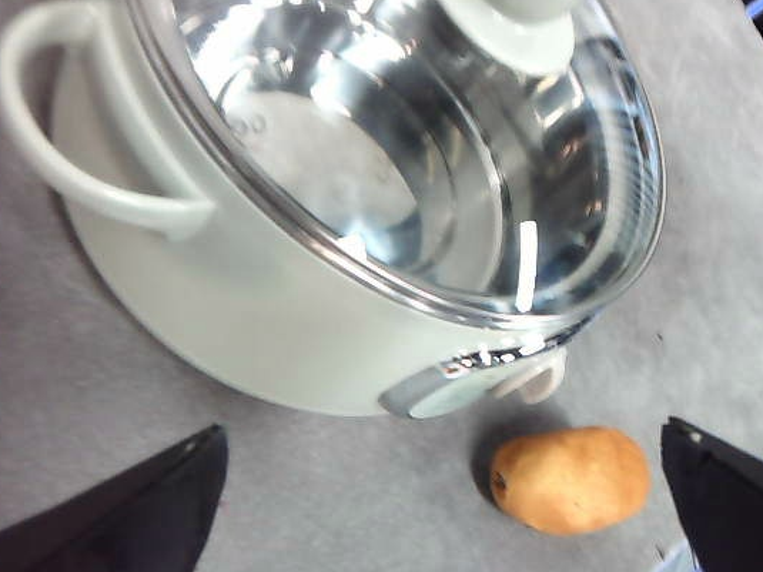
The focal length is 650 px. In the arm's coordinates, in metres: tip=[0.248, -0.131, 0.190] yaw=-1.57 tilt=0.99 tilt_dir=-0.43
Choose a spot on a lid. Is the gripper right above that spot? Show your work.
Lid: pixel (484, 190)
Spot straight below the gripper: (207, 559)
Error right in the image: about 0.109 m
Error up in the image: about 0.204 m
Image right, in the arm's axes = (cos(yaw), sin(yaw)) = (cos(-1.57), sin(-1.57)) = (0.001, -1.000)
Image up, in the arm's axes = (-sin(yaw), cos(yaw)) = (1.000, 0.001)
Move = error right * image right + error up * image up = 0.109 * (0.001, -1.000) + 0.204 * (1.000, 0.001) = (0.204, -0.109) m
New position = tip + move = (0.248, -0.131) + (0.204, -0.109) = (0.452, -0.240) m
Length of the move = sqrt(0.204^2 + (-0.109)^2) = 0.231 m
Lined up (within 0.02 m)? 0.231 >= 0.02, so no
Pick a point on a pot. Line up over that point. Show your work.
Pot: pixel (367, 186)
Spot straight below the gripper: (207, 559)
Error right in the image: about 0.052 m
Error up in the image: about 0.210 m
Image right, in the arm's axes = (cos(yaw), sin(yaw)) = (cos(-1.57), sin(-1.57)) = (0.001, -1.000)
Image up, in the arm's axes = (-sin(yaw), cos(yaw)) = (1.000, 0.001)
Move = error right * image right + error up * image up = 0.052 * (0.001, -1.000) + 0.210 * (1.000, 0.001) = (0.210, -0.052) m
New position = tip + move = (0.248, -0.131) + (0.210, -0.052) = (0.458, -0.183) m
Length of the move = sqrt(0.210^2 + (-0.052)^2) = 0.216 m
Already lined up (within 0.02 m)? 0.216 >= 0.02, so no
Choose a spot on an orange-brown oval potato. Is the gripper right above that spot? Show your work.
Orange-brown oval potato: pixel (579, 481)
Spot straight below the gripper: (207, 559)
Error right in the image: about 0.176 m
Error up in the image: about 0.047 m
Image right, in the arm's axes = (cos(yaw), sin(yaw)) = (cos(-1.57), sin(-1.57)) = (0.001, -1.000)
Image up, in the arm's axes = (-sin(yaw), cos(yaw)) = (1.000, 0.001)
Move = error right * image right + error up * image up = 0.176 * (0.001, -1.000) + 0.047 * (1.000, 0.001) = (0.047, -0.176) m
New position = tip + move = (0.248, -0.131) + (0.047, -0.176) = (0.295, -0.307) m
Length of the move = sqrt(0.047^2 + (-0.176)^2) = 0.182 m
Lined up (within 0.02 m)? 0.182 >= 0.02, so no
